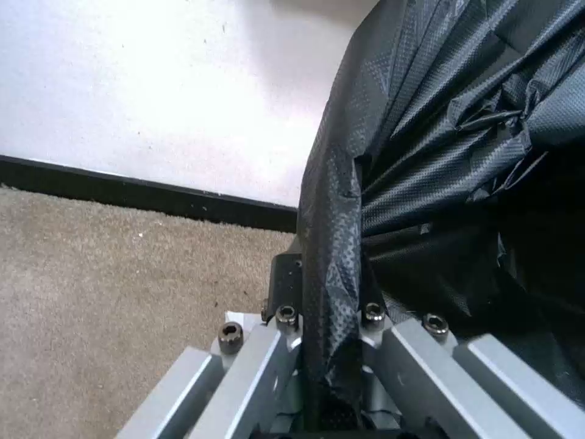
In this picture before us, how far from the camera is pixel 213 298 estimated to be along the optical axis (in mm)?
523

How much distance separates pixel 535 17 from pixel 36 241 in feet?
2.144

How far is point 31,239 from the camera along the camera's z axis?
0.491 metres

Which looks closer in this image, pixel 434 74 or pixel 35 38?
pixel 434 74

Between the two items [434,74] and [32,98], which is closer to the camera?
[434,74]

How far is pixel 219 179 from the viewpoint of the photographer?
571 mm

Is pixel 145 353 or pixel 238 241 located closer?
pixel 145 353

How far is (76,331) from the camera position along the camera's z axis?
43.6 cm

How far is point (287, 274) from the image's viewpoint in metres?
0.126

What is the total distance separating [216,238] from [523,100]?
524mm

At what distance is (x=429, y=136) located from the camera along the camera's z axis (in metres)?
0.153

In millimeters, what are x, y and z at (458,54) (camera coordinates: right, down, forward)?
(78, -59, 138)

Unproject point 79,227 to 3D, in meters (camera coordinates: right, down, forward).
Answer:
(-0.380, 0.006, 0.527)

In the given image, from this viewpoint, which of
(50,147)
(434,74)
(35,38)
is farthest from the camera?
(50,147)

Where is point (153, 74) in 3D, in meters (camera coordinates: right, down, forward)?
(-0.212, -0.169, 0.450)

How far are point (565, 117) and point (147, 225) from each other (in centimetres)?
59.0

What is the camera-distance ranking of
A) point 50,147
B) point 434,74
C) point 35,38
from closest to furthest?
point 434,74
point 35,38
point 50,147

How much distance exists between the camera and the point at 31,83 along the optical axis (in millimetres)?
437

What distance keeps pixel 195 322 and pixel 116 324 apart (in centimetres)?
11.7

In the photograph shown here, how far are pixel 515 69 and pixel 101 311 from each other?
0.540 metres

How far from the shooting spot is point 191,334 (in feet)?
1.569

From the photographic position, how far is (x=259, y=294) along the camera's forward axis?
55.1cm

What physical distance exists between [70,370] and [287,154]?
1.366 feet
